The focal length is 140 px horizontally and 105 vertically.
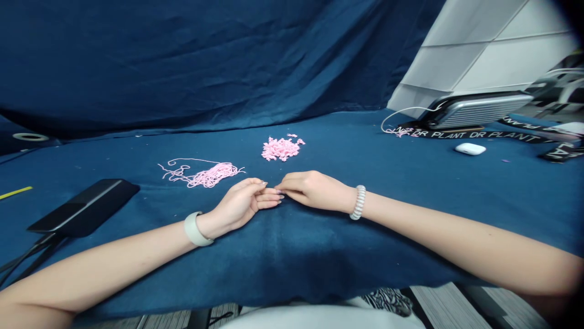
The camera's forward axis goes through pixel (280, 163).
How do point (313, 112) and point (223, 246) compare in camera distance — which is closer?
point (223, 246)

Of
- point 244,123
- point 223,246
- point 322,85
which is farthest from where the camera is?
point 244,123

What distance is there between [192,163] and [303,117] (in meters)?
0.485

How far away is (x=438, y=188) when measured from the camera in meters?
0.283

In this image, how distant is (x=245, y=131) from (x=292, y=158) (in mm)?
286

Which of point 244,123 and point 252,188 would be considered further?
point 244,123

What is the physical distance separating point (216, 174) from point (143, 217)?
166 mm

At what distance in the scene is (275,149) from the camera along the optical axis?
0.413 m

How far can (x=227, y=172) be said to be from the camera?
1.176 feet

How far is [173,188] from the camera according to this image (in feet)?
1.100

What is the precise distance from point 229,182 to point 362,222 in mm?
284

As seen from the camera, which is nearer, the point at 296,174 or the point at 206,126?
the point at 296,174

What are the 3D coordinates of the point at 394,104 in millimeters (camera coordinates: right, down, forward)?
(482, -334, 608)

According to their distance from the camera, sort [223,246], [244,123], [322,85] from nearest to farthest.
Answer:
[223,246]
[322,85]
[244,123]

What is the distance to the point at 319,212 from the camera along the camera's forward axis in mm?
253

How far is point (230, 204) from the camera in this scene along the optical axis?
0.210m

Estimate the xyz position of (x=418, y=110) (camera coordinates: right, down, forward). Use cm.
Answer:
(51.2, -26.3, 53.4)

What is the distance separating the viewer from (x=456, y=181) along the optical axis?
0.959 ft

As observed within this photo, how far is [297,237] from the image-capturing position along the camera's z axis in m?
0.220

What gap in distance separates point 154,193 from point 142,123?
21.69 inches

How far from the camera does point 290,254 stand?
201 millimetres

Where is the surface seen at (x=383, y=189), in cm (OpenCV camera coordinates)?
(21.1, 6.8, 29.3)

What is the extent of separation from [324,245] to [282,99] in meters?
0.593
